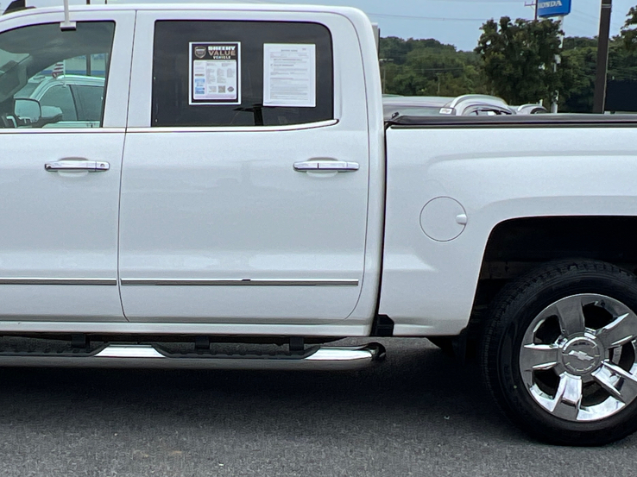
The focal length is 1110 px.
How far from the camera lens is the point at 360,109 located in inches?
192

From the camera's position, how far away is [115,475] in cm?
435

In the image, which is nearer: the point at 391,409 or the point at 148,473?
the point at 148,473

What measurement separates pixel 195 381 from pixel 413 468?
5.34 feet

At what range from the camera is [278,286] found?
4801 mm

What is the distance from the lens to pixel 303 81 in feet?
16.0

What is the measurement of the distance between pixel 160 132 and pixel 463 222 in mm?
1362

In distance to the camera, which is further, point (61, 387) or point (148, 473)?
point (61, 387)

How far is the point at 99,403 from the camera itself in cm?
536

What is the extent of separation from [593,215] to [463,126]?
66cm

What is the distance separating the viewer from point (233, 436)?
494cm

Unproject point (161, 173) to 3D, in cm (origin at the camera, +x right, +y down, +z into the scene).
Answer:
(-68, -28, 473)

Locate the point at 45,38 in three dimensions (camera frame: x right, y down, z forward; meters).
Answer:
(-1.22, -0.89, 4.85)

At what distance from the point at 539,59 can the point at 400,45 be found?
8550 millimetres

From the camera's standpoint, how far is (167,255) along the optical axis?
4770mm

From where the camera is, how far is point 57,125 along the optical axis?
4826 mm

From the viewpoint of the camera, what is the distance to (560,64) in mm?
65728

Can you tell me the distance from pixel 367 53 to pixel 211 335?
1435mm

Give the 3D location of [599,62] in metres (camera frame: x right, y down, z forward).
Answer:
(4.06, -2.56, 16.66)

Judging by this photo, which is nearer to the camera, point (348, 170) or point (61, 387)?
point (348, 170)

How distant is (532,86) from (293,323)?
6144 centimetres
